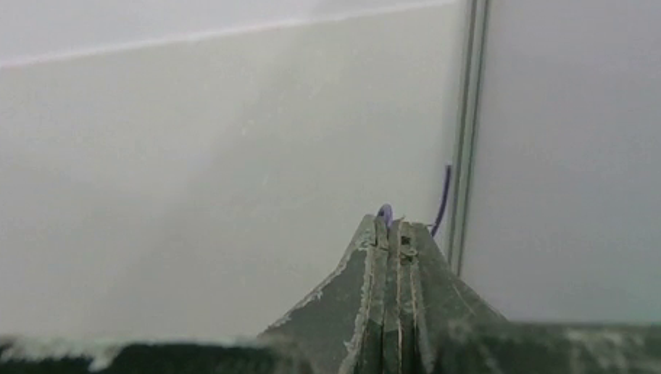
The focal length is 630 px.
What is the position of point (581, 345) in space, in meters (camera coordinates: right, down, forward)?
(0.014, 0.009, 0.033)

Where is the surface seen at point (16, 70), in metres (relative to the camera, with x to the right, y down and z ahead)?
(-0.284, -0.108, 0.602)

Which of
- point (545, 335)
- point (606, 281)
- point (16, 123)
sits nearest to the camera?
point (545, 335)

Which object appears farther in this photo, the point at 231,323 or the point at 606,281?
the point at 606,281

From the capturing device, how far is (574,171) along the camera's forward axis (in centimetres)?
98.7

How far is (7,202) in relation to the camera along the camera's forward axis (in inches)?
24.96

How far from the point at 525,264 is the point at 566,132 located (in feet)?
0.883

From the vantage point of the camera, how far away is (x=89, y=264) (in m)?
0.711

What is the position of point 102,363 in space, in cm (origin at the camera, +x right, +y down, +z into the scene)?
(-1.2, 0.9, 3.5)

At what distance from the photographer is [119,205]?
0.713 meters

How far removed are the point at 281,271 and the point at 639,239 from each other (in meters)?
0.552

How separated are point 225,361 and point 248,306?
2.889 feet

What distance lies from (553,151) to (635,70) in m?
0.197

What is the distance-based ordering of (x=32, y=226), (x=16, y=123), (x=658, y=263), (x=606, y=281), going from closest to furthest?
(x=16, y=123)
(x=32, y=226)
(x=658, y=263)
(x=606, y=281)

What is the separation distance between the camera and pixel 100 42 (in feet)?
2.109

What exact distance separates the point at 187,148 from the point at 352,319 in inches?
27.01

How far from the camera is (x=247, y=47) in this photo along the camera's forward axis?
761mm

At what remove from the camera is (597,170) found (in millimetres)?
956

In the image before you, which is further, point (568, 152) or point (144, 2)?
point (568, 152)

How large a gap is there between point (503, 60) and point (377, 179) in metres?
0.296

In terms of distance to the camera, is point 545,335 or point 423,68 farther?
point 423,68

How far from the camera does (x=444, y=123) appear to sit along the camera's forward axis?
1.083 meters

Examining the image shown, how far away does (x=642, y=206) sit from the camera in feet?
3.008
